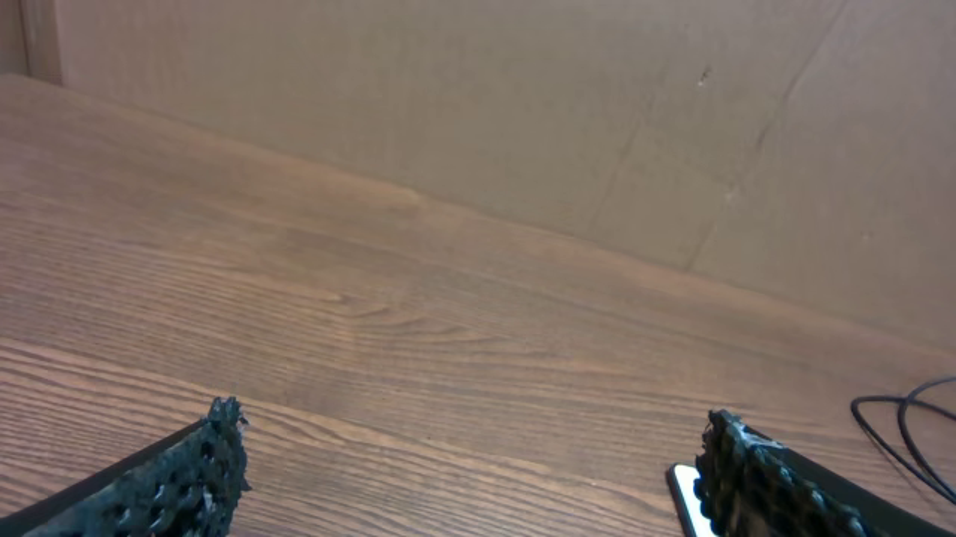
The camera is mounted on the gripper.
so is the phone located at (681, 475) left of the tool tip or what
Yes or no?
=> No.
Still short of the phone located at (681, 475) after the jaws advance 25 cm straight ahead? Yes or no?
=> No.
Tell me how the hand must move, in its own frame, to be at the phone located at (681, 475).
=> Right: 13.7 cm, down: 19.5 cm, forward: 16.0 cm.
